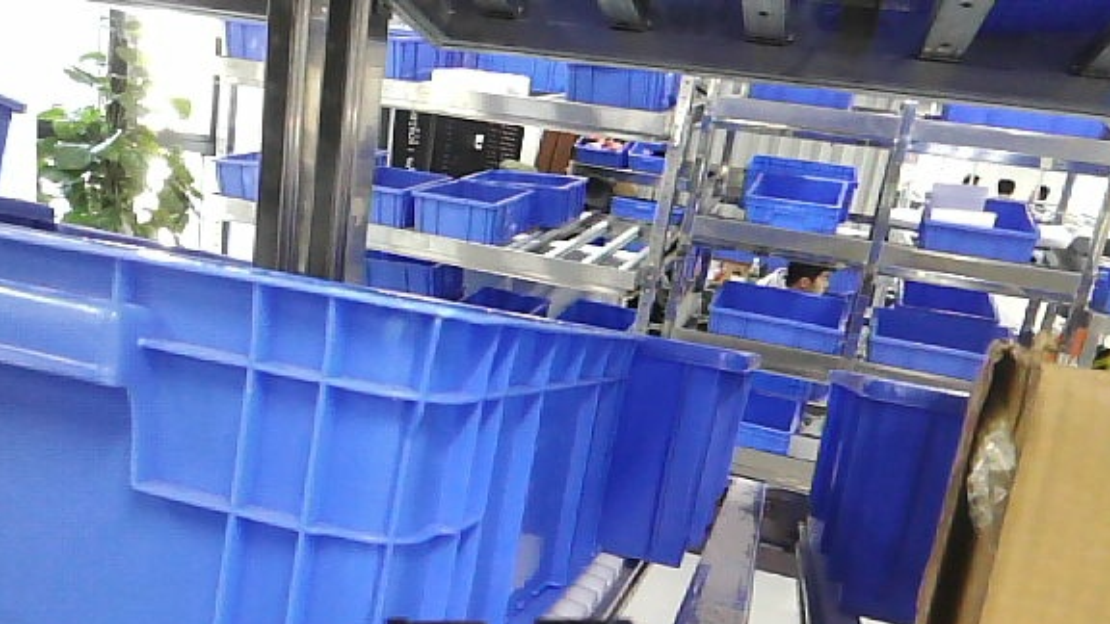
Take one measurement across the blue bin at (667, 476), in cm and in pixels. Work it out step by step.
Physical size ≈ 16.6 cm
Opposite edges: (648, 560), (699, 346)
Apparent size = √((699 − 648)² + (560 − 346)²) = 220 px
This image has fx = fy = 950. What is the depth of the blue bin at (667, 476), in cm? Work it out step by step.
Depth = focal length × physical size / apparent size = 950 × 16.6 / 220 = 71.7 cm
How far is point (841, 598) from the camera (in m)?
0.702
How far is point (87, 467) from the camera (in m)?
0.337
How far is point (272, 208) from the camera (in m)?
1.016
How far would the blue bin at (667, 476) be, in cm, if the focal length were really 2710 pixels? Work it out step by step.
Depth = focal length × physical size / apparent size = 2710 × 16.6 / 220 = 204.5 cm
